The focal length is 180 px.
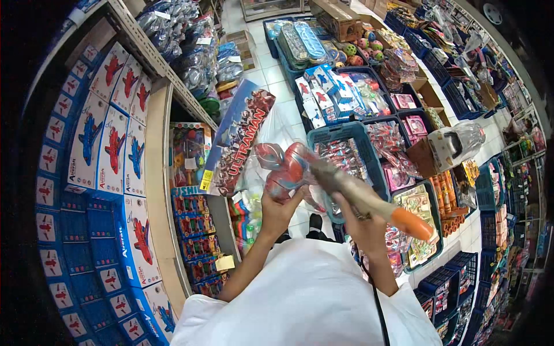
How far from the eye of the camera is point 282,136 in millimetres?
1714

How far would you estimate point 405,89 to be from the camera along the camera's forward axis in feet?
8.441

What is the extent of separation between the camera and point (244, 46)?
159.8 cm

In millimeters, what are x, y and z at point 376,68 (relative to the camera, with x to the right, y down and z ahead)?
(997, -1238, 1510)

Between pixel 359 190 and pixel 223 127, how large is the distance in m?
0.184

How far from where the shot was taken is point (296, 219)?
1512mm

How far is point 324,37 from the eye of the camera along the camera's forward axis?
173.0cm

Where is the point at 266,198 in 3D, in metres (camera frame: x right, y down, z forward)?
(-0.038, 0.036, 0.331)

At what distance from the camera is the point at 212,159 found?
0.204m

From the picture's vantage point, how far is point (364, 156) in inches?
55.29

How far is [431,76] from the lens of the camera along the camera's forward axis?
183.6 cm

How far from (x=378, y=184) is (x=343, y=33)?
1.743 meters

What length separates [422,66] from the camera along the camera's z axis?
1.841 metres

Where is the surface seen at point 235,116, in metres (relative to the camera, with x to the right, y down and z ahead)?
(-0.064, -0.078, 0.203)
